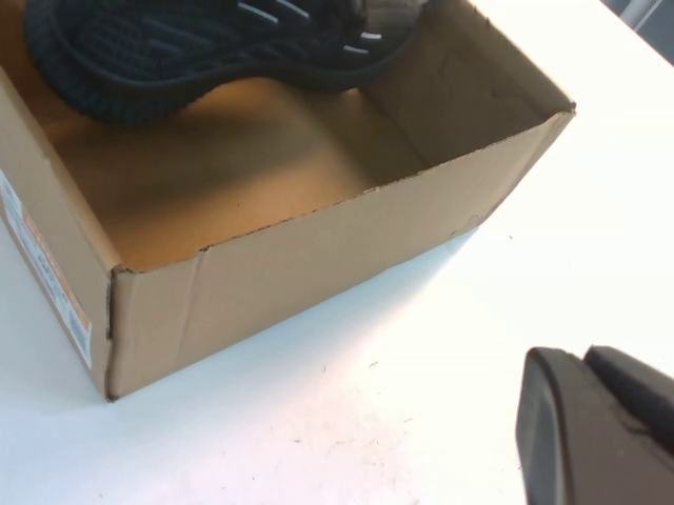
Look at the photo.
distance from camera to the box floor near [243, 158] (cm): 47.7
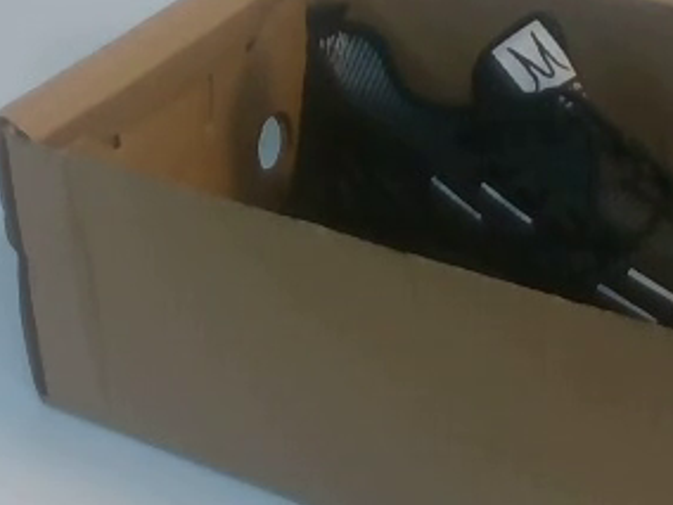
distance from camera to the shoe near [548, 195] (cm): 55.5
